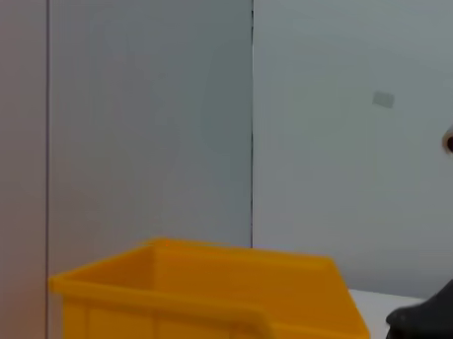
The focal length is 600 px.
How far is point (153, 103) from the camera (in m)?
0.680
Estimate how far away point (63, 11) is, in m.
0.553
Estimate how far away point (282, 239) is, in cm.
91.4
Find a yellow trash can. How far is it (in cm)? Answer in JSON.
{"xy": [281, 299], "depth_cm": 52.8}
